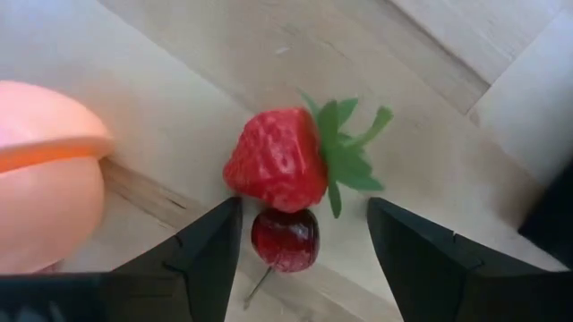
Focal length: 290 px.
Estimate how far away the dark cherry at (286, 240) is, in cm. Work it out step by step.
Physical size ≈ 2.5 cm
Opposite edges: (251, 240), (319, 240)
Size in pixels = 319 − 251 = 68 px
Depth = focal length × physical size / size in pixels = 290 × 2.5 / 68 = 10.7 cm
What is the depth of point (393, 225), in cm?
8.7
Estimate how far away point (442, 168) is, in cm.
11.1
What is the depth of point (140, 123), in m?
0.104
